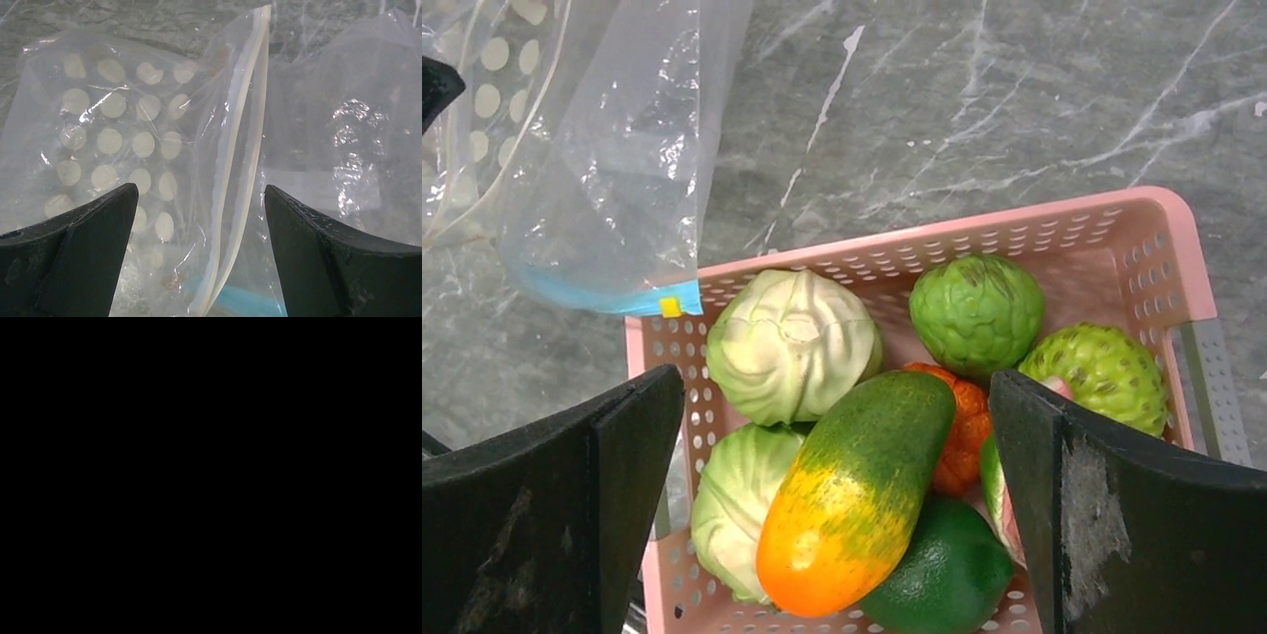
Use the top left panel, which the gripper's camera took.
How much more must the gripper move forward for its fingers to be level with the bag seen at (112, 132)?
13.0 cm
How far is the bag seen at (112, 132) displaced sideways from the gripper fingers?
left: 11.5 cm
